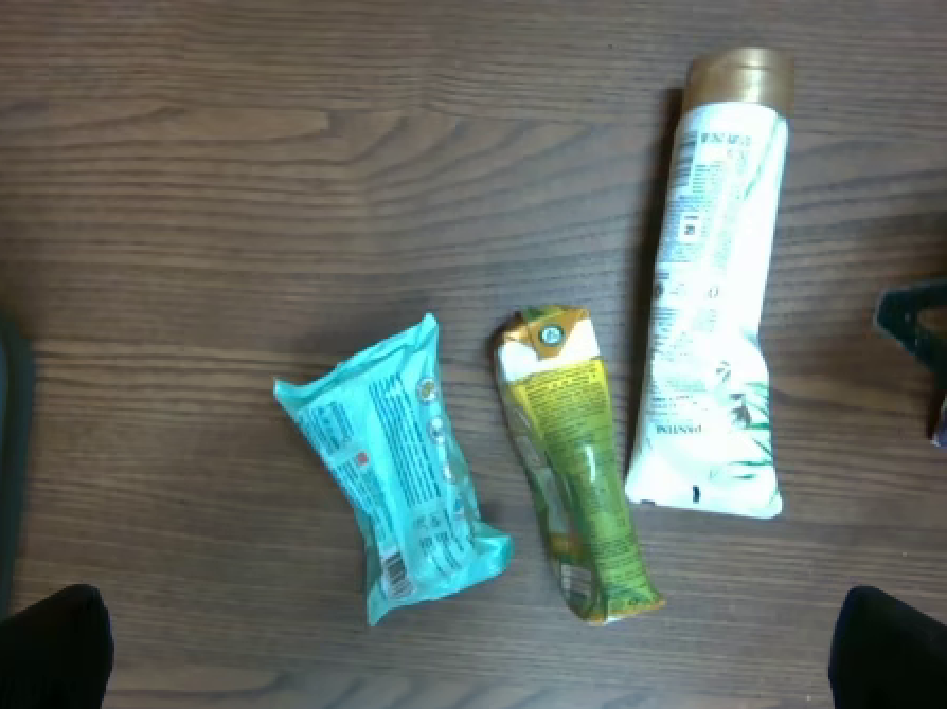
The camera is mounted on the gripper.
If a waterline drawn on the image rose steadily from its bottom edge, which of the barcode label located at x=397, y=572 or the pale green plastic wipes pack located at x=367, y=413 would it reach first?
the barcode label
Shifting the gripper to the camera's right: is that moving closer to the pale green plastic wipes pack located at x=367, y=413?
no
